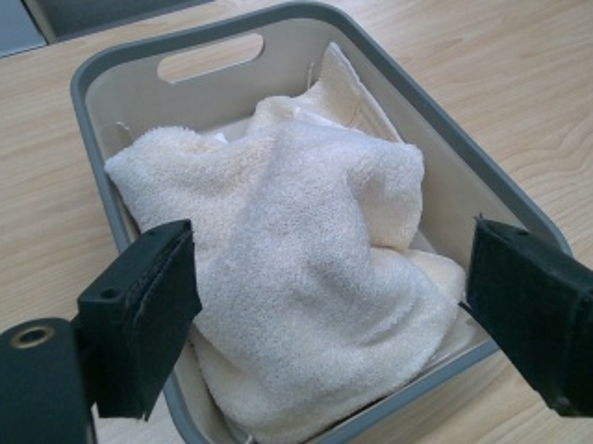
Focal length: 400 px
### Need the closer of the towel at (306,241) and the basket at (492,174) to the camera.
towel

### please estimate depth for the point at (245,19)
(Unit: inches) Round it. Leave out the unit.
11

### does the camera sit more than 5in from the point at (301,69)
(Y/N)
Y

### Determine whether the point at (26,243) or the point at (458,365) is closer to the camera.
point at (458,365)

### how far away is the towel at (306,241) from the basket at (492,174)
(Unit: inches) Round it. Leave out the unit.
5

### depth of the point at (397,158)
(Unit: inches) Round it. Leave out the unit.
8

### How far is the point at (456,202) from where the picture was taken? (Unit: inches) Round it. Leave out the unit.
10

